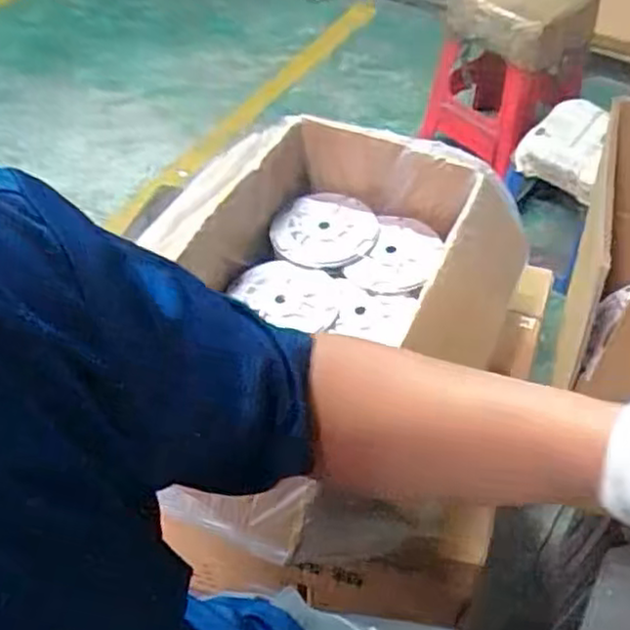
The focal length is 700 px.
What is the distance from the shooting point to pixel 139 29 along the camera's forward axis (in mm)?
2567

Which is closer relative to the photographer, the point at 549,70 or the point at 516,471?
the point at 516,471

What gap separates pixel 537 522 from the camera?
128.9cm

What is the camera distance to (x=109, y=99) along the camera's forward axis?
2.298m

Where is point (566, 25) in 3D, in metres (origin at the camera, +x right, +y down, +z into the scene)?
(0.619, -0.700, 1.747)

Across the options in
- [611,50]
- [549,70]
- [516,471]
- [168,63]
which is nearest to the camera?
[516,471]

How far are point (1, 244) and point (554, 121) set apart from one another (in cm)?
162.5

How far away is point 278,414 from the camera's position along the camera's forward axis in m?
0.364

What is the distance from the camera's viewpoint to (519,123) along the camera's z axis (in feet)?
6.722

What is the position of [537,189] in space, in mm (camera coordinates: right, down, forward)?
(619, -344, 1932)

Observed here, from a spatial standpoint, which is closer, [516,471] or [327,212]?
[516,471]

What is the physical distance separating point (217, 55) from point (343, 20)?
1.495ft

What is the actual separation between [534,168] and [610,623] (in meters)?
1.234

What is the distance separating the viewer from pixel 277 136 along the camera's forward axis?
0.933 meters

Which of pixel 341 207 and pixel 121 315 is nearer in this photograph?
pixel 121 315

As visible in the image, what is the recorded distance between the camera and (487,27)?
1.763m

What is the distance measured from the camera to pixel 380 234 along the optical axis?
0.932 meters

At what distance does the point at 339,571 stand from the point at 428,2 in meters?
2.277

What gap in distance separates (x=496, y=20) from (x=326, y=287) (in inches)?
45.90

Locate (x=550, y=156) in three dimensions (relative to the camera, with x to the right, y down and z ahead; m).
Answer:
(0.552, -0.365, 1.635)

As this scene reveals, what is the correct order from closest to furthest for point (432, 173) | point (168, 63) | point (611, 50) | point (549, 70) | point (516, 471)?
point (516, 471) → point (432, 173) → point (549, 70) → point (611, 50) → point (168, 63)

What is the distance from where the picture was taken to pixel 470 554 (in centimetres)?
75.0
